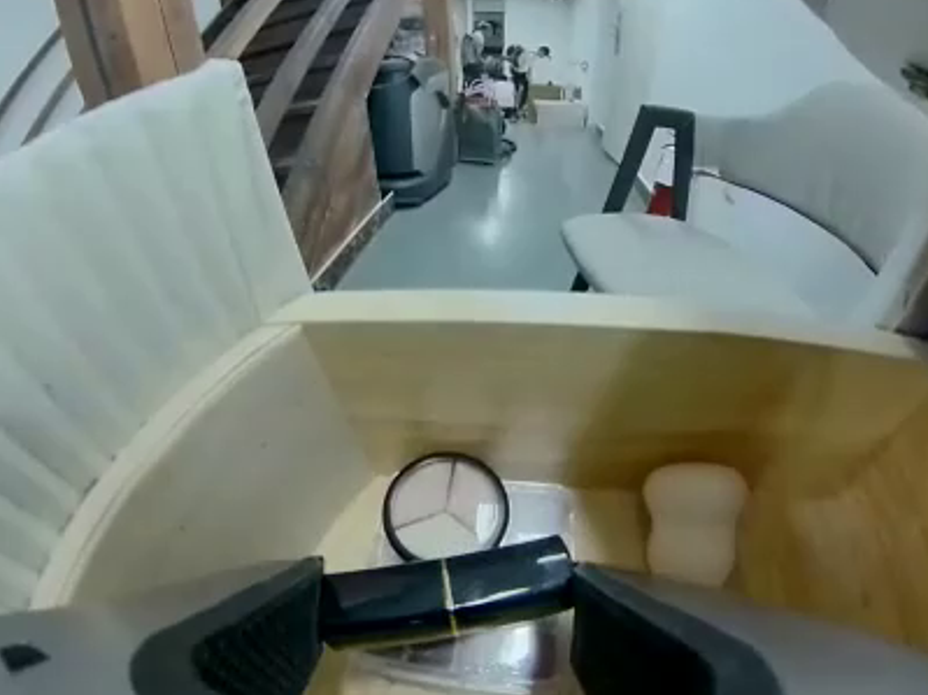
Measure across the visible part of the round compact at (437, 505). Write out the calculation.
True size: about 4.7 cm
Edges: (383, 515), (507, 494)
Apparent size = sqrt((507 - 383)^2 + (515 - 494)^2) = 126 px
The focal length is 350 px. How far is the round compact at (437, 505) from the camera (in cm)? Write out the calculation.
Distance = focal length * true size / apparent size = 350 * 4.7 / 126 = 13.1 cm
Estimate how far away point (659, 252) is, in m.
0.475
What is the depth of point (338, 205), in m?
1.175
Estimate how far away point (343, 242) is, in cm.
126.8
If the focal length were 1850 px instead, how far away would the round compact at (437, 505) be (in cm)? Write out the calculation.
Distance = focal length * true size / apparent size = 1850 * 4.7 / 126 = 69.0 cm
